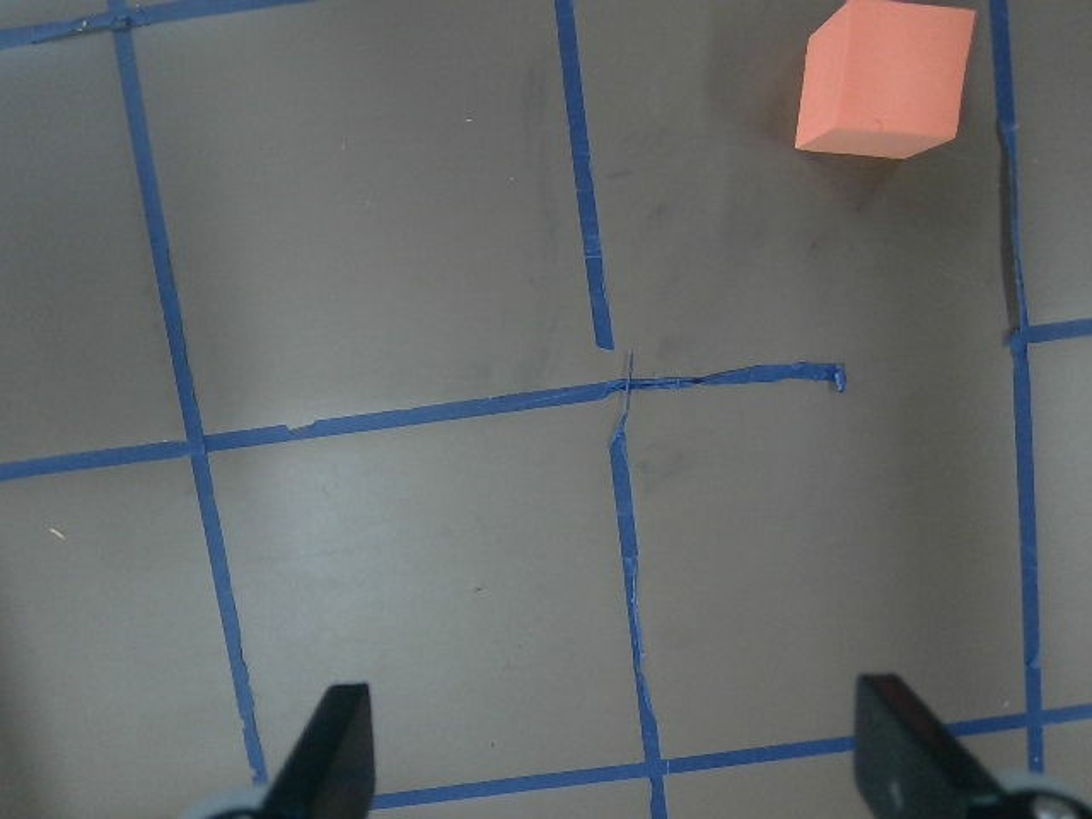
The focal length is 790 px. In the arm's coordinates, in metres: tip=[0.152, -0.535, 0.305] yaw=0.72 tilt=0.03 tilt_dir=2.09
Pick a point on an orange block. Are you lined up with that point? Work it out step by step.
Orange block: pixel (884, 67)
Where the gripper would land: (571, 472)
Gap right in the image ≈ 0.153 m
Gap up in the image ≈ 0.205 m
Image right, in the arm's axes = (cos(yaw), sin(yaw)) = (cos(0.72), sin(0.72)) = (0.752, 0.659)
Image up, in the arm's axes = (-sin(yaw), cos(yaw)) = (-0.659, 0.752)
Move = gap right · image right + gap up · image up = 0.153 · (0.752, 0.659) + 0.205 · (-0.659, 0.752) = (-0.020, 0.255) m
Target = tip + move = (0.152, -0.535) + (-0.020, 0.255) = (0.132, -0.280) m
Length of the move = √((-0.020)² + 0.255²) = 0.256 m
Lined up (within 0.02 m)? 0.256 ≥ 0.02, so no
